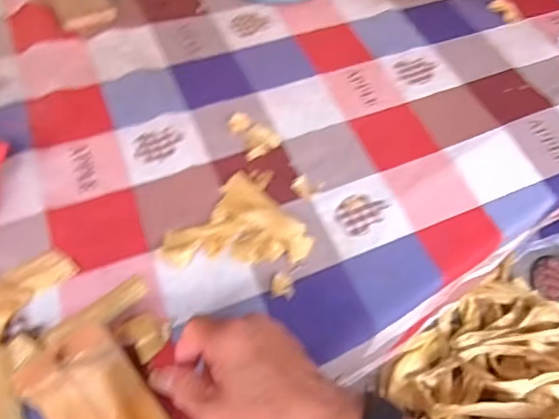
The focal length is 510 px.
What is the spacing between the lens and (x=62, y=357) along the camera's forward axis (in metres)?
0.35

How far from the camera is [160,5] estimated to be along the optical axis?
0.65 meters

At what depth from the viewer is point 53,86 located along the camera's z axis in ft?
1.84

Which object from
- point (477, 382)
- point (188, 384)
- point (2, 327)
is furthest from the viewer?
point (477, 382)

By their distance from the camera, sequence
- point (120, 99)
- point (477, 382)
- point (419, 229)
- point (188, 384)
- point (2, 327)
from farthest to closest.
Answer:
1. point (477, 382)
2. point (120, 99)
3. point (419, 229)
4. point (2, 327)
5. point (188, 384)

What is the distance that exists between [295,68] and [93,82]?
226 mm

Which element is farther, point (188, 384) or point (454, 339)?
point (454, 339)

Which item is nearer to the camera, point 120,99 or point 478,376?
point 120,99

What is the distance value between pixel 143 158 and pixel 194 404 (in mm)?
271

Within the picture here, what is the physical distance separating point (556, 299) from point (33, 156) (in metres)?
0.81

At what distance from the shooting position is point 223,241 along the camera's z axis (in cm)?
45.6

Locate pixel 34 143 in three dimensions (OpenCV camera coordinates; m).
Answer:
(-0.240, -0.067, 0.518)

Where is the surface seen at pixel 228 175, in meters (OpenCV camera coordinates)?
(-0.049, -0.035, 0.505)

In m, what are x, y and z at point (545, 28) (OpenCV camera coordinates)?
(0.360, -0.245, 0.647)

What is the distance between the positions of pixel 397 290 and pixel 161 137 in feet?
0.93

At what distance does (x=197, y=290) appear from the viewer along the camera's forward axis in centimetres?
43.7

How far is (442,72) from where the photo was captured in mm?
592

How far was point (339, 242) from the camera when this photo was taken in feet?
1.52

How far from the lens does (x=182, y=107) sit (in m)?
0.55

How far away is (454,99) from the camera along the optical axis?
56.3 centimetres

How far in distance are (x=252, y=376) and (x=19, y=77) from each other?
461mm

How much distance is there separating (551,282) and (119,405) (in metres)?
0.75
